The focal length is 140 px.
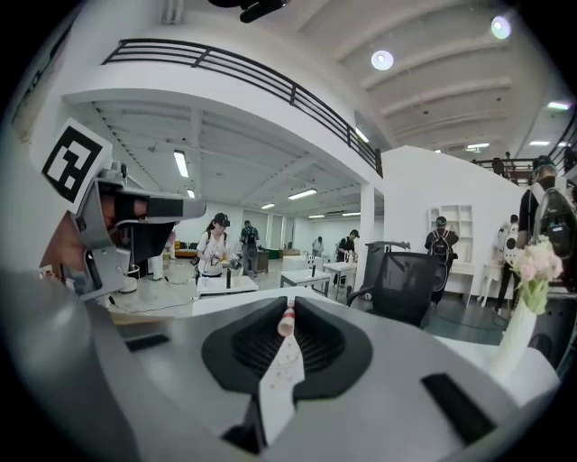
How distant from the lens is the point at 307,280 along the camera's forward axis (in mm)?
1956

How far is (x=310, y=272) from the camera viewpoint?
2307 mm

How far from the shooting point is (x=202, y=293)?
1.187m

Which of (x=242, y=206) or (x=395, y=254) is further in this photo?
(x=242, y=206)

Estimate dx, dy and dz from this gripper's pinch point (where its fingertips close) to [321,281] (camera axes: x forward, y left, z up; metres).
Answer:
(1.991, -0.507, -0.804)

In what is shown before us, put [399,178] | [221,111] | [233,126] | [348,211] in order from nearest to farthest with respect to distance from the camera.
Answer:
[221,111], [233,126], [399,178], [348,211]

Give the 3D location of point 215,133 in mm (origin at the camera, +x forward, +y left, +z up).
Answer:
(1876, 1282, 1636)

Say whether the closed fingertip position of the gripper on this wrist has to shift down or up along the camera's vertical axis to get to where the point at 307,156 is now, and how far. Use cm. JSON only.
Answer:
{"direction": "up", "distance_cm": 146.3}

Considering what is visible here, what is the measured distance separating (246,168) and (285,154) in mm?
1184

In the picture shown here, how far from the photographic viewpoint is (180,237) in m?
5.399

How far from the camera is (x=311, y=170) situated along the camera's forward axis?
3.179m

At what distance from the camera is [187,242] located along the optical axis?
18.075 feet

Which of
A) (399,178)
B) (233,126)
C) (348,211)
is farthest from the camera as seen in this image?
(348,211)

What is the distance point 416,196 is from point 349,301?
3.455 meters

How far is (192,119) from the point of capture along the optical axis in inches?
50.02

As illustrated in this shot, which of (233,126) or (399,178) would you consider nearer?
(233,126)

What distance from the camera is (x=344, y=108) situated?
2942 millimetres

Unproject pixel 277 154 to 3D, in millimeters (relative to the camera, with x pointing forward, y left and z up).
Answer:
(2574, 275, 1529)

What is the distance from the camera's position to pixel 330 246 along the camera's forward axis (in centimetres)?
756.0

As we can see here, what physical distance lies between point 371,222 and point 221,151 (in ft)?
11.903

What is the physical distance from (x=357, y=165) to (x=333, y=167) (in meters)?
0.571

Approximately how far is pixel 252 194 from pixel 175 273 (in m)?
3.826

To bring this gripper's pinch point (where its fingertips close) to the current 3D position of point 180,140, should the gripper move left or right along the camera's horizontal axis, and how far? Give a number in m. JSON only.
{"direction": "left", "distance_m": 2.055}

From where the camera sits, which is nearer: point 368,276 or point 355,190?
point 368,276

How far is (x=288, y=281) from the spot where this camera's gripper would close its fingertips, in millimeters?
1994

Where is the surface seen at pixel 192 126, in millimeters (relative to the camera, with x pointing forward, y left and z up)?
(1396, 1388, 1451)

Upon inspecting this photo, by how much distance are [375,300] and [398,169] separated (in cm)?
377.1
